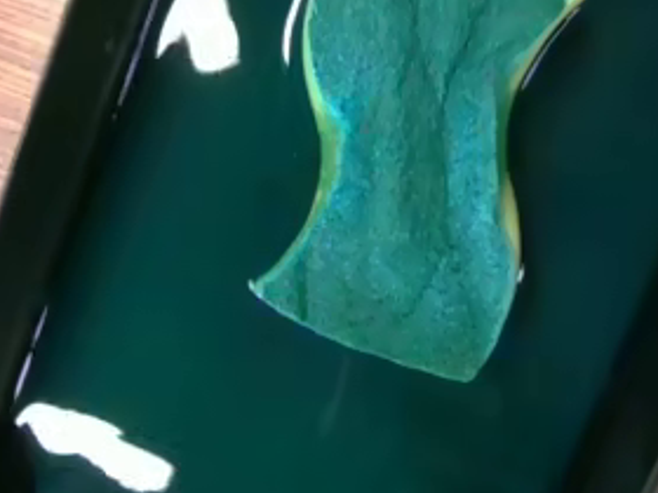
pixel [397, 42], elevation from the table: 0.032 m
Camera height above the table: 0.232 m
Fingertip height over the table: 0.142 m
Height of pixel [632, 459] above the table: 0.015 m
